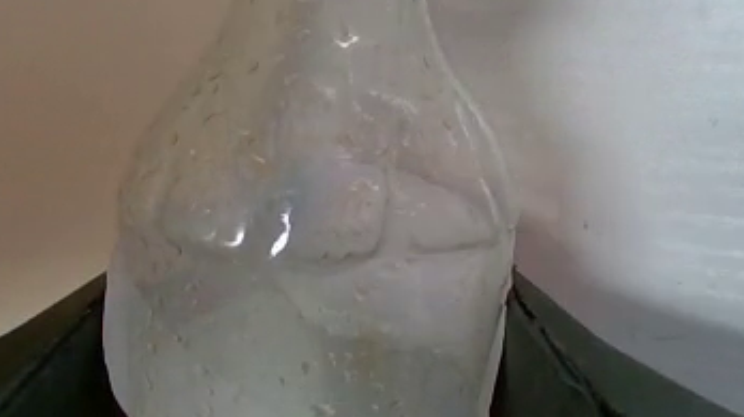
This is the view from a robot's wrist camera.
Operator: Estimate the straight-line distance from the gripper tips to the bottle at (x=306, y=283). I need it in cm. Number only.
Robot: 4.9
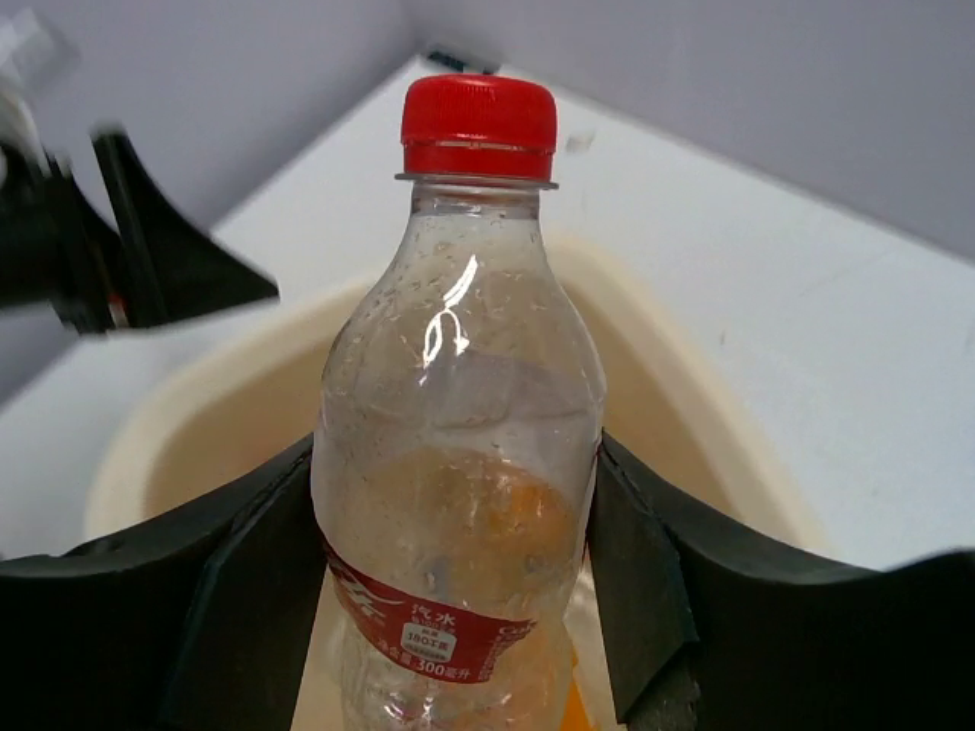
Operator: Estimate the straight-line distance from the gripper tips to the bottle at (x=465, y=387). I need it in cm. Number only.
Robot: 4.7
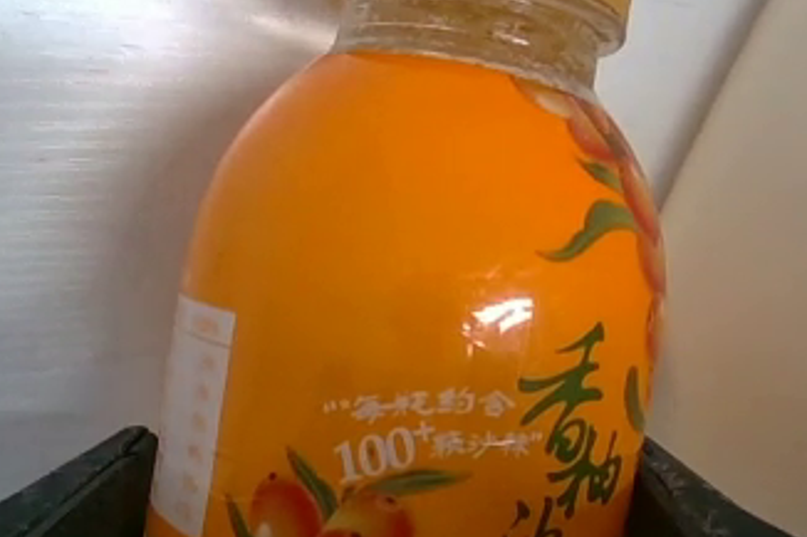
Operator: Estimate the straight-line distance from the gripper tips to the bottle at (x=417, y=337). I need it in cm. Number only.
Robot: 5.3
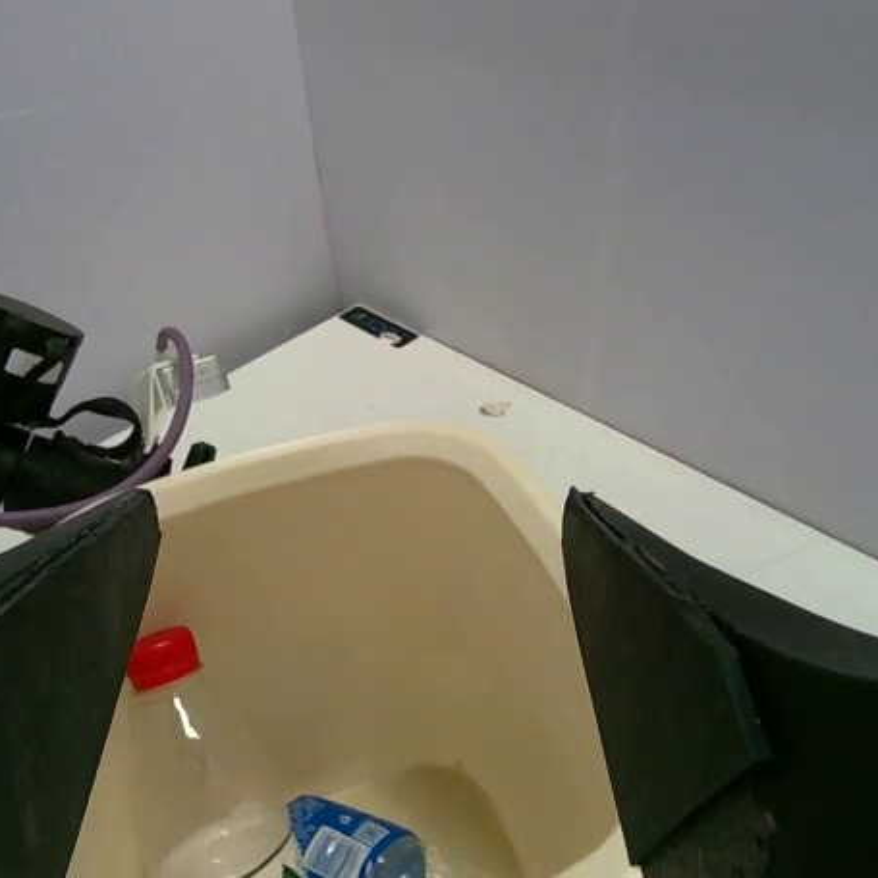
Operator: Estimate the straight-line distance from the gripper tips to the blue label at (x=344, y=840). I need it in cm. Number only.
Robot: 25.4
